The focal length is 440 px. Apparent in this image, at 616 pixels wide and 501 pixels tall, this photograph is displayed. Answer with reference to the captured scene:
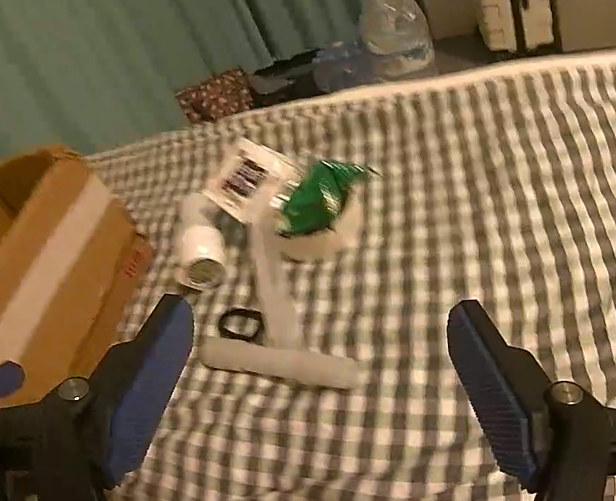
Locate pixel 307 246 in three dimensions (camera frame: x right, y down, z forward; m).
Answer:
(0.000, -0.003, 0.343)

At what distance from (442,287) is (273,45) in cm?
199.4

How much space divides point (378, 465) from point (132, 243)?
29.6 centimetres

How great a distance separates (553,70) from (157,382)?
40.4 centimetres

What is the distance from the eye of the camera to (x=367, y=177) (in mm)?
387

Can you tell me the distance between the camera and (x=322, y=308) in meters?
0.319

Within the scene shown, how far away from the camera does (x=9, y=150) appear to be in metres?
0.869

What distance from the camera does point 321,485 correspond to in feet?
0.756

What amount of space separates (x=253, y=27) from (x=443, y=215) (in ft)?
6.235

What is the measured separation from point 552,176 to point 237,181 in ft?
0.863

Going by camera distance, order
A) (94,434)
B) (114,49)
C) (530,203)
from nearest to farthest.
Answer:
(94,434) → (530,203) → (114,49)

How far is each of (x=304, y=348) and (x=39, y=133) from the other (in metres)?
0.998

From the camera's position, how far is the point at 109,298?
14.36 inches

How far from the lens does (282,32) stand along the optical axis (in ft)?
6.326

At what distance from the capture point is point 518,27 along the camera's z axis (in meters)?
1.291

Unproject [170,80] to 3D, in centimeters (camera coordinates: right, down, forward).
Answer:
(-53.0, -63.2, 151.0)

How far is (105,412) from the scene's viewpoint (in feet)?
0.233

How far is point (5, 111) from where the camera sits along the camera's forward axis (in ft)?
2.761

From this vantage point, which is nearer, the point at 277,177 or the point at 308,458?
the point at 308,458

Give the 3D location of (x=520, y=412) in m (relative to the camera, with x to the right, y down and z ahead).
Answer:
(0.039, 0.031, 0.071)

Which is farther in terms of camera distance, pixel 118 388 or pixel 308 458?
pixel 308 458

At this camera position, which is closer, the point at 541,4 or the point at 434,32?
the point at 541,4

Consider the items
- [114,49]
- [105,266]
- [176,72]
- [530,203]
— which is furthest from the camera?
[176,72]
